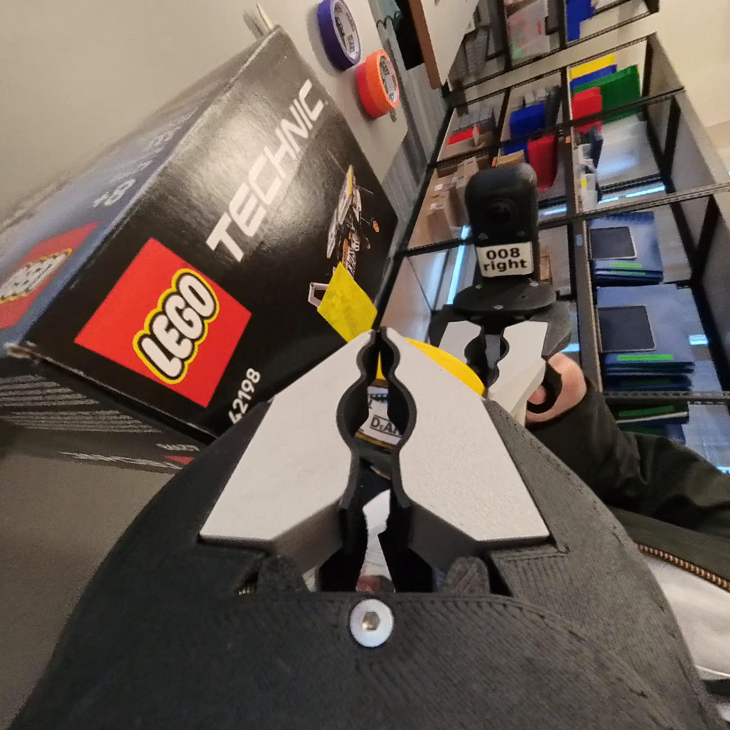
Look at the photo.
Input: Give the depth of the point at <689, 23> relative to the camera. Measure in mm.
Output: It's about 3263mm away.
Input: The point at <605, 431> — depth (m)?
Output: Roughly 0.352m.
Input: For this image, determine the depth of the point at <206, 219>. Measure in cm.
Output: It's about 9.9cm away.
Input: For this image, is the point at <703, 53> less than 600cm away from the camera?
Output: Yes
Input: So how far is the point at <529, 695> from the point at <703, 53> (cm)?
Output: Around 550.5cm, point to point.
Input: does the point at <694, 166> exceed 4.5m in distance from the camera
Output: No
